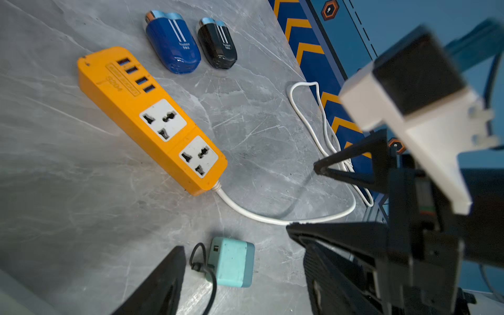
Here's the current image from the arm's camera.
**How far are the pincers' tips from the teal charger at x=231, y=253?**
4 inches

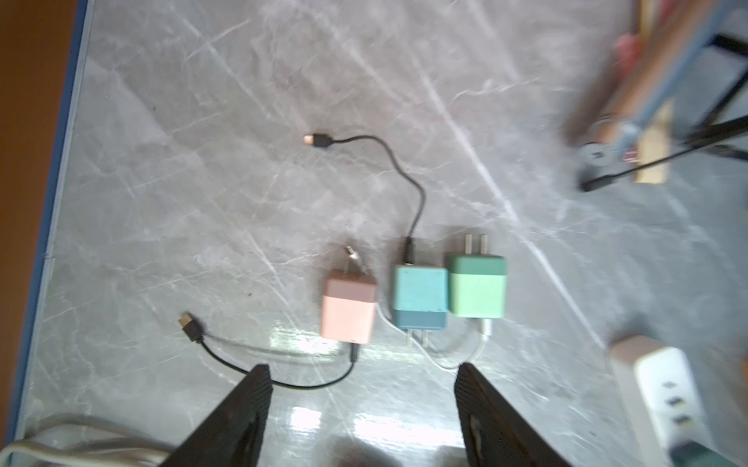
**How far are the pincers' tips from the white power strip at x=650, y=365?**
10 inches

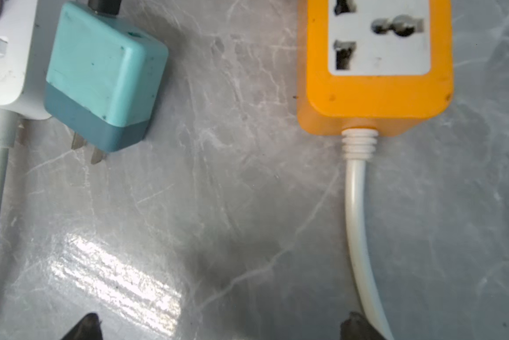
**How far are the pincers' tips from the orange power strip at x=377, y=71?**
4 inches

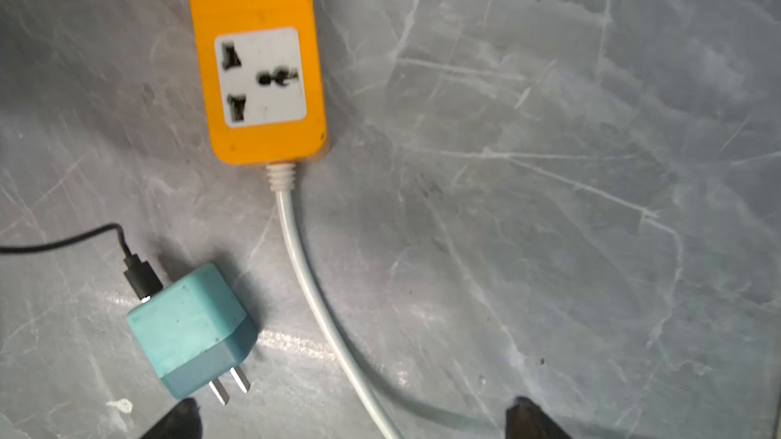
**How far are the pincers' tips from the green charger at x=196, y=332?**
4 inches

